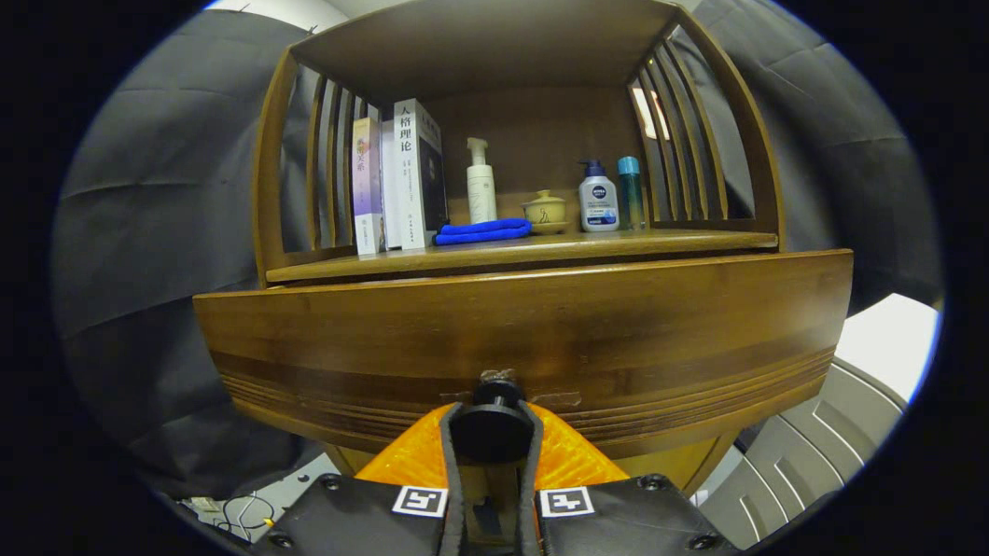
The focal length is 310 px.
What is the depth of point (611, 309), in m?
0.147
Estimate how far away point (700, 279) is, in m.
0.140
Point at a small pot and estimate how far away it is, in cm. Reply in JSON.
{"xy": [547, 207], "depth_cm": 47.0}
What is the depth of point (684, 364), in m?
0.152
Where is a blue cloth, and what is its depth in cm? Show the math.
Position in the image: (509, 229)
Edge pixels: (436, 236), (531, 226)
Span in pixels = sqrt((531 - 436)^2 + (236 - 226)^2) = 96 px
Actual span ≈ 13.4 cm
Distance from the camera = focal length * actual span / span in pixels = 310 * 13.4 / 96 = 43.3 cm
